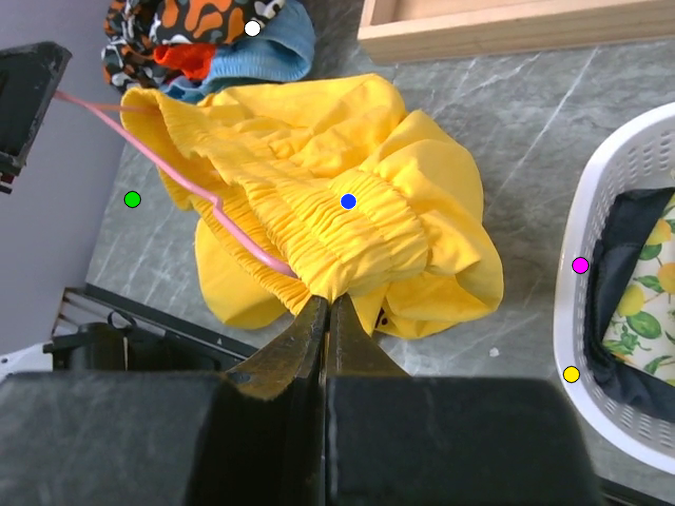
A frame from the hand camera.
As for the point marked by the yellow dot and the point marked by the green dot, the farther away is the point marked by the green dot.
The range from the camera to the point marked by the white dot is 44.8 centimetres.
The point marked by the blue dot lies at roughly 16.0 centimetres from the camera.
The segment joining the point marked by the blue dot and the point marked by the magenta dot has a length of 21.5 centimetres.
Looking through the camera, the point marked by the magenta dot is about 29.3 centimetres away.
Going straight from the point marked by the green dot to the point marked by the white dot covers 38.5 centimetres.
